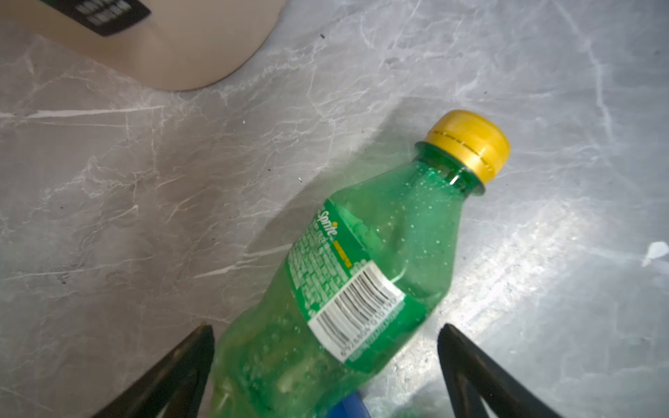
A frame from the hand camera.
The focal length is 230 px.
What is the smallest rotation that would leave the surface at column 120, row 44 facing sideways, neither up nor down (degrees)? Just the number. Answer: 5
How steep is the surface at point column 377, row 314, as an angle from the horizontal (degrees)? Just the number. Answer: 19
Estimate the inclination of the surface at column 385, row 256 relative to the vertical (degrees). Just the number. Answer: 58
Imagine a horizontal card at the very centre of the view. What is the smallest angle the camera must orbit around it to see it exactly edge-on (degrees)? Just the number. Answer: 81
